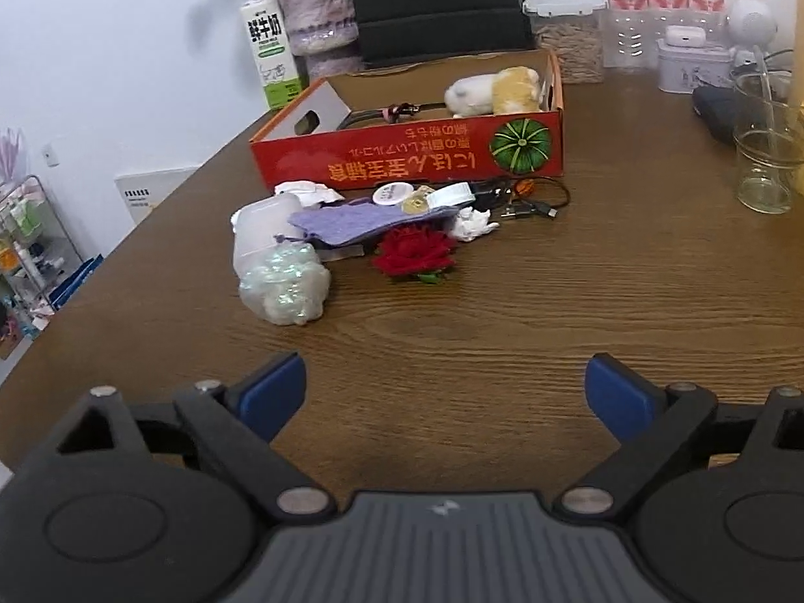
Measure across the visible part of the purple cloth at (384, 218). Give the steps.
Actual size ~ 12.6 cm
Endpoints: (302, 230), (458, 209)
Size in pixels = sqrt((458 - 302)**2 + (230 - 209)**2) = 157 px
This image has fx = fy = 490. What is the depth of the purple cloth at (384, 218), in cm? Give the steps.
Depth = focal length * actual size / size in pixels = 490 * 12.6 / 157 = 39.3 cm
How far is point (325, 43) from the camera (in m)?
0.693
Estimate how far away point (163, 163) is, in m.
1.124
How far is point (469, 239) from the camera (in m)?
0.388
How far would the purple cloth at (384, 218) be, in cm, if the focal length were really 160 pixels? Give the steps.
Depth = focal length * actual size / size in pixels = 160 * 12.6 / 157 = 12.8 cm
